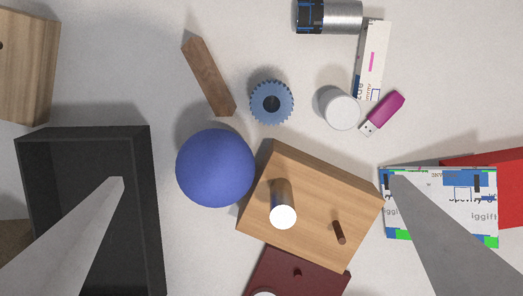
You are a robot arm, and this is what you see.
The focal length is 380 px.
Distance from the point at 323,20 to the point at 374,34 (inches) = 1.7
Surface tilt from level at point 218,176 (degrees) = 11
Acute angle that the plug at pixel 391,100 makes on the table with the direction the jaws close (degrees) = 49
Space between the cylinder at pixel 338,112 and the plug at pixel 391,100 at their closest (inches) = 0.6
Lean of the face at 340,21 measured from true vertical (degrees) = 72
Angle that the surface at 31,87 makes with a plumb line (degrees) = 90
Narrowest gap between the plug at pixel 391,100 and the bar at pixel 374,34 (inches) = 0.3
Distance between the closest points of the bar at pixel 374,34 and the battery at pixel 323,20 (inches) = 0.2
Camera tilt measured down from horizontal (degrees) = 74
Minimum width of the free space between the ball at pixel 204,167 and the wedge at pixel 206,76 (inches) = 0.4
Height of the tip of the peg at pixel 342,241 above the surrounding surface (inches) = 1.2
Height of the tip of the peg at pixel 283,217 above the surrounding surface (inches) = 2.1
